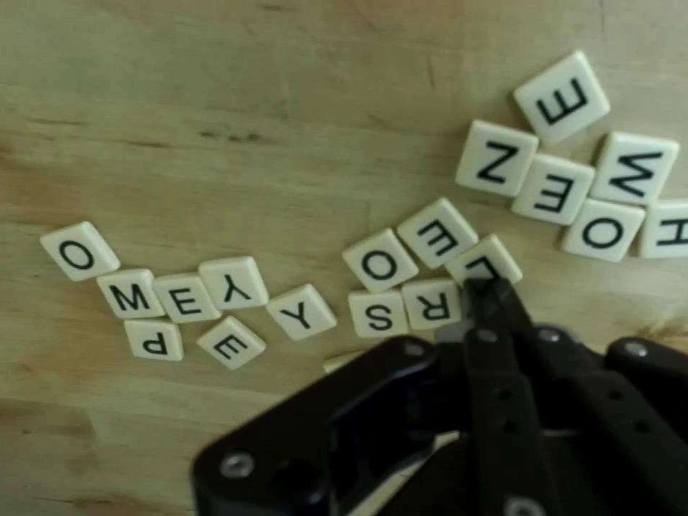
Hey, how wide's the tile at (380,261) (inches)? Looks like 0.7 inches.
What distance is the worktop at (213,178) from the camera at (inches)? I'd say 6.3 inches.
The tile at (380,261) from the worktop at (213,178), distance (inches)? Around 2.2 inches.
